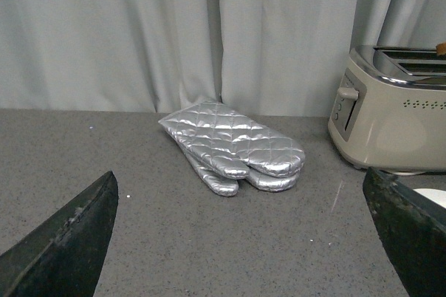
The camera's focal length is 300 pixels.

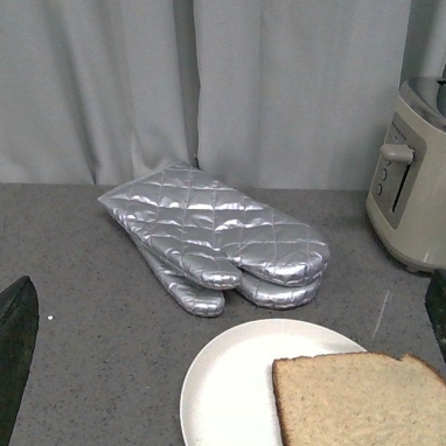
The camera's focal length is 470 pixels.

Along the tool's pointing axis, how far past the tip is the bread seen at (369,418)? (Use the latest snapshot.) 145 millimetres.
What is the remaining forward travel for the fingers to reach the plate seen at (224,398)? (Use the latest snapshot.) 179 millimetres ahead.
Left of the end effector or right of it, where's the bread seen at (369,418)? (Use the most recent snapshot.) I'd say right.
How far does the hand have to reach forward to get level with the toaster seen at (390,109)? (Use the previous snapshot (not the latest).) 321 millimetres in the pointing direction.
